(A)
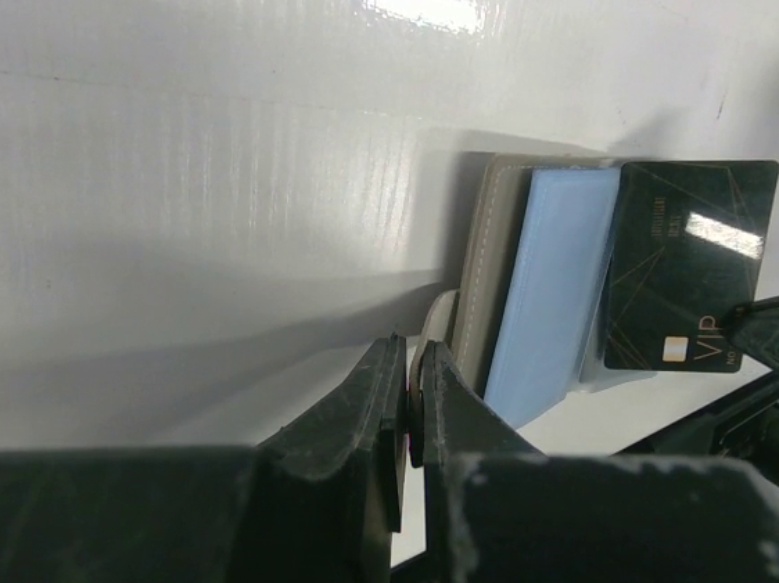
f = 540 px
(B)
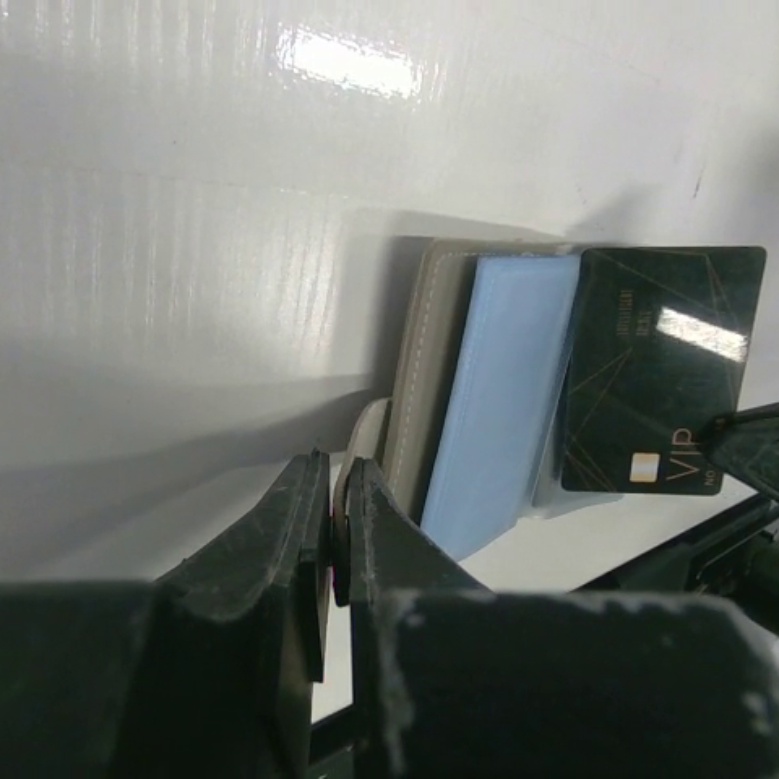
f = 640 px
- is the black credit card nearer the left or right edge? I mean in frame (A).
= right
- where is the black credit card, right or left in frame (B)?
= right
